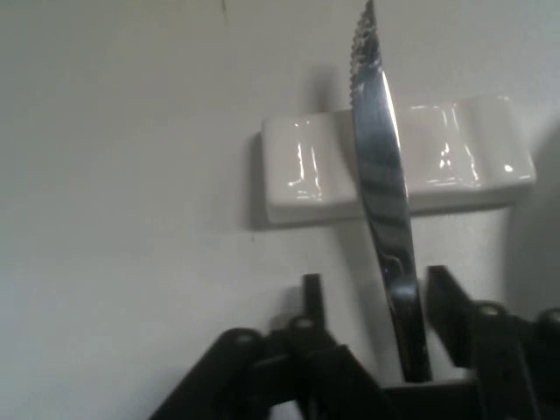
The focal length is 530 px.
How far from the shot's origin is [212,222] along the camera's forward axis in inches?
8.63

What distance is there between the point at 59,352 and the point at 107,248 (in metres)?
0.043

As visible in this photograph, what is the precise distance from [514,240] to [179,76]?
15.8cm

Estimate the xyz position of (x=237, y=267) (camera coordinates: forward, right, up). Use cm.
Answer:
(21.4, -1.7, -2.4)

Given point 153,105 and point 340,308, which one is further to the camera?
point 153,105

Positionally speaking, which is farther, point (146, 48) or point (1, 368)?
point (146, 48)

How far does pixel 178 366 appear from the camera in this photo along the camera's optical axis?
0.670ft

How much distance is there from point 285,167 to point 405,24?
9.4 centimetres

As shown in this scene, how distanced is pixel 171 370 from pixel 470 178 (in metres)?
0.136

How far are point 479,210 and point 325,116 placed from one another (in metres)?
0.074

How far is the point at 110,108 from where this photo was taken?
0.234m

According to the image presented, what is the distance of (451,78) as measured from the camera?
0.770 ft

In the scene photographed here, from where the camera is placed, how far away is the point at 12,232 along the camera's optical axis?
0.721ft

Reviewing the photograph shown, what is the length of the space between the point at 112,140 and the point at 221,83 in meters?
0.054

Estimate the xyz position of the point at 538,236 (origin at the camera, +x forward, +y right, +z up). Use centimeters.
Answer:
(21.5, 10.4, -1.1)

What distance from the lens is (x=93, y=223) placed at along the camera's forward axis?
0.220 meters

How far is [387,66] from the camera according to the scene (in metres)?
0.237

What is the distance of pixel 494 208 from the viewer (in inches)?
8.59

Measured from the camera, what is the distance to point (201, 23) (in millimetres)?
245

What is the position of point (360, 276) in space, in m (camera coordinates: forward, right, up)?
(0.212, 0.032, -0.027)

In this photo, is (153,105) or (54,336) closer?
(54,336)
